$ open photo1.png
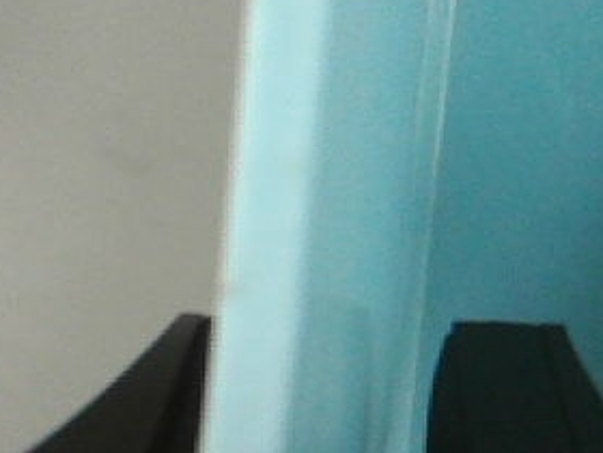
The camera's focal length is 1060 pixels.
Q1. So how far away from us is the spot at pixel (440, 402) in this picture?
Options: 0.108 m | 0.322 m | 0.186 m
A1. 0.108 m

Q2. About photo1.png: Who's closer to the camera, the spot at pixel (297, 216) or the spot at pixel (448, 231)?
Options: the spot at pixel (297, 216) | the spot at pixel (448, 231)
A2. the spot at pixel (297, 216)

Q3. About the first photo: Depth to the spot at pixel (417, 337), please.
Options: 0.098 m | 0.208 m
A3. 0.208 m

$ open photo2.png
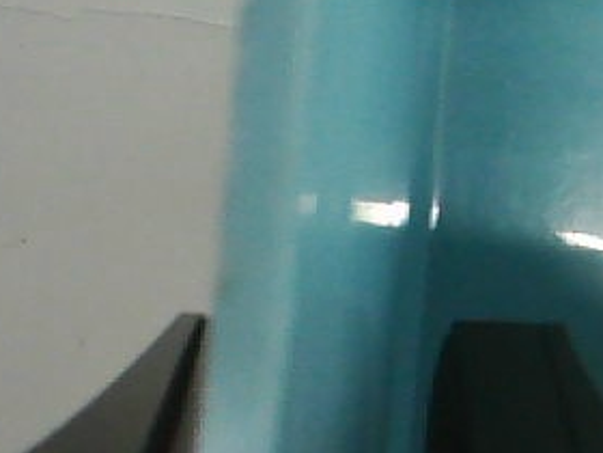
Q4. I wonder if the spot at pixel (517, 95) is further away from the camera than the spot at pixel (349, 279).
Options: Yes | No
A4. Yes

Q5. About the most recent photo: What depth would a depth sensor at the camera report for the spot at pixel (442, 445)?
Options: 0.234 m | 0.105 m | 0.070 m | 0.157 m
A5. 0.105 m

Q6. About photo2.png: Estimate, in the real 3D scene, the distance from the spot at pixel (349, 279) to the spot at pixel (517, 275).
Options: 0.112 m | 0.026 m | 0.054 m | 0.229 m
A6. 0.054 m

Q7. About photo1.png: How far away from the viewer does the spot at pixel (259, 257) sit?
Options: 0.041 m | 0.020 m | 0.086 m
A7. 0.086 m

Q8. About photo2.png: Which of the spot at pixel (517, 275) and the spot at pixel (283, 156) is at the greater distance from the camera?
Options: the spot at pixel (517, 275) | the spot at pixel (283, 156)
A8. the spot at pixel (517, 275)

